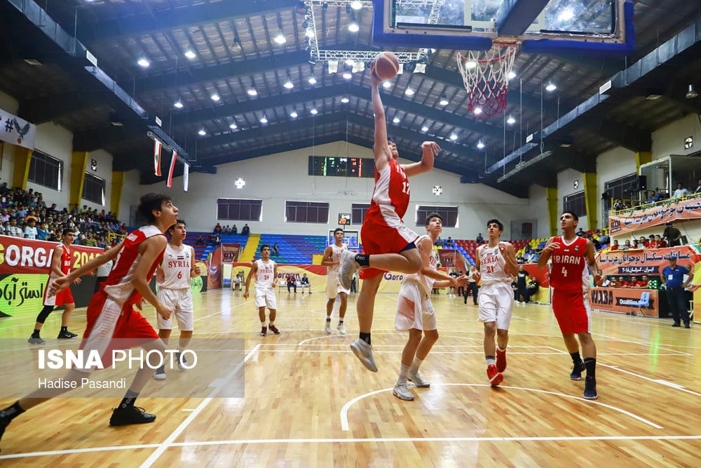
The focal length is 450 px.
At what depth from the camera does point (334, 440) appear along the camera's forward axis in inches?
124

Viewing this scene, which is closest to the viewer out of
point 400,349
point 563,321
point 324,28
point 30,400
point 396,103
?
point 30,400

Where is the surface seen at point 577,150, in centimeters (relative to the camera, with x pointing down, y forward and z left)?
(-491, 2644, -1338)

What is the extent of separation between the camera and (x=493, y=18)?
22.6ft

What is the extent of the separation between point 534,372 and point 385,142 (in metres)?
3.76

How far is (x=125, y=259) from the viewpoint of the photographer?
3.25 m

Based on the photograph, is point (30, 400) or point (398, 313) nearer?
point (30, 400)

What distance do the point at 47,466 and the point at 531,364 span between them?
18.5ft

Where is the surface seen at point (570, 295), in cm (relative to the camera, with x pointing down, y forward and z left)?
(68, 500, -245)

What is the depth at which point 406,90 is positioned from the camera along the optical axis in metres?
24.3

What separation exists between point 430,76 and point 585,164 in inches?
499

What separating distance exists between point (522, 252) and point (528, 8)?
2667 cm

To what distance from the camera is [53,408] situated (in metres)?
3.83

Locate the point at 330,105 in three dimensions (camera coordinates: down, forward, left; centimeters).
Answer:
(-821, 2877, 128)

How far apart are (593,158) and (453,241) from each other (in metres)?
11.2

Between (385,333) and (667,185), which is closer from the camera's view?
(385,333)

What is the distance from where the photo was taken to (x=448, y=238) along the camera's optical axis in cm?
3450

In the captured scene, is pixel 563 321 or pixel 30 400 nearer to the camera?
pixel 30 400

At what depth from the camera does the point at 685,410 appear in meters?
4.00

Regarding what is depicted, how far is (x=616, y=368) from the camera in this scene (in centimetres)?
595

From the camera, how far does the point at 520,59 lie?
18.8 m

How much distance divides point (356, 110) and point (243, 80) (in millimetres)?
9077

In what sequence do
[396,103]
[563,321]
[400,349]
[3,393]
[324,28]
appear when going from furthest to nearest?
1. [396,103]
2. [324,28]
3. [400,349]
4. [563,321]
5. [3,393]
